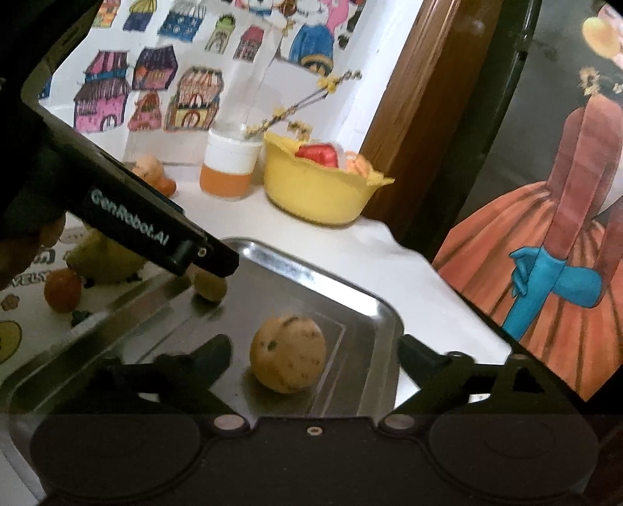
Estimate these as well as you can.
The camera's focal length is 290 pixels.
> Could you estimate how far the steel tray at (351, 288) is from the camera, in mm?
Approximately 302 mm.
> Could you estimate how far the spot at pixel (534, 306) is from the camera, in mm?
Approximately 537 mm.
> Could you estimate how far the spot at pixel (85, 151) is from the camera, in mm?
Approximately 67 mm.
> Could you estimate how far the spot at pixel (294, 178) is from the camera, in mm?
Approximately 391 mm.
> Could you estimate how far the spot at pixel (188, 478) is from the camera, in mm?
Approximately 37 mm.
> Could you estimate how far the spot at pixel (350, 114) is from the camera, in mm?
Approximately 552 mm.
